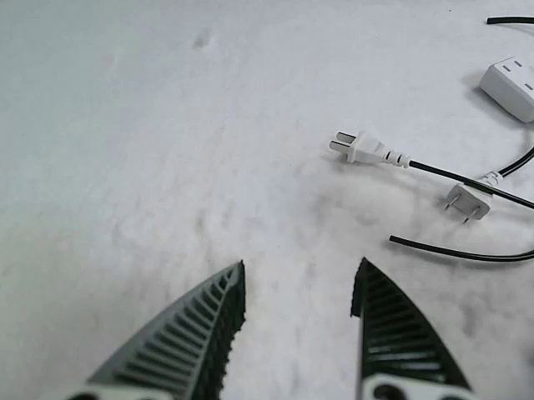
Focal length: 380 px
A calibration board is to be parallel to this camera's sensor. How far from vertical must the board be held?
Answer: 56°
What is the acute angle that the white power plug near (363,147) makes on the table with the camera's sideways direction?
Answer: 27°
